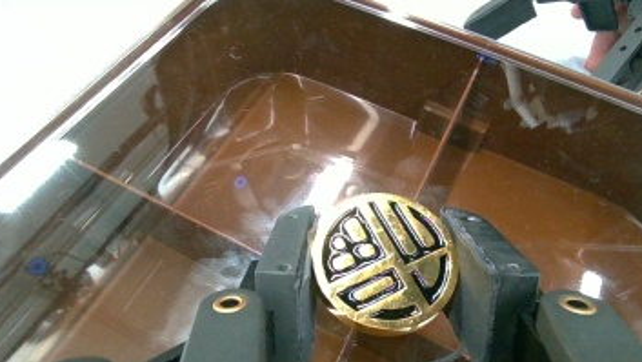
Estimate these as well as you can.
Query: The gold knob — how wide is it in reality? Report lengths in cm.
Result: 3.4 cm.
